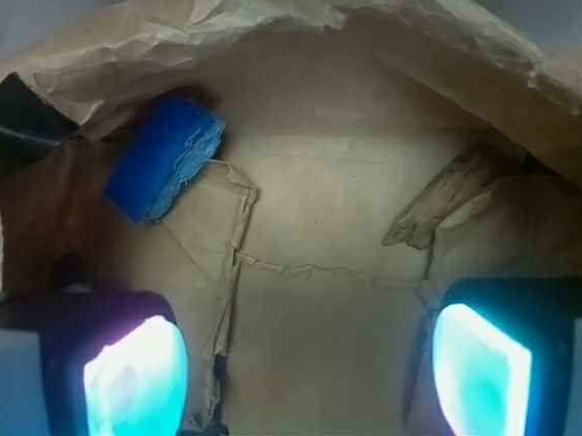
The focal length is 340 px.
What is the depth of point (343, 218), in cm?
19.7
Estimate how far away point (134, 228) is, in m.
0.21
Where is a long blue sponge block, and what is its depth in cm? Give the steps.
Position in the image: (165, 158)
Edges: (127, 215), (200, 107)
Apparent span = sqrt((200 - 127)^2 + (215 - 107)^2) = 130 px
True span: about 7.2 cm
Distance = focal length * true span / apparent span = 340 * 7.2 / 130 = 18.8 cm
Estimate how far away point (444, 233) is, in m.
0.17
